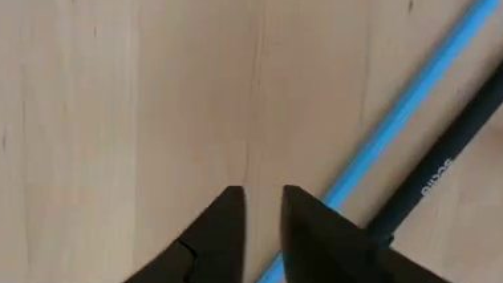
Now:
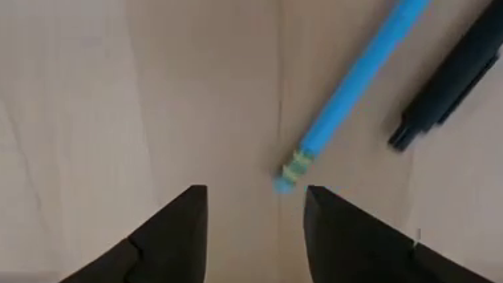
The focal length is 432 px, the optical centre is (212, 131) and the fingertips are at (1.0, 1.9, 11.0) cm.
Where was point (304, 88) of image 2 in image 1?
[257, 248]
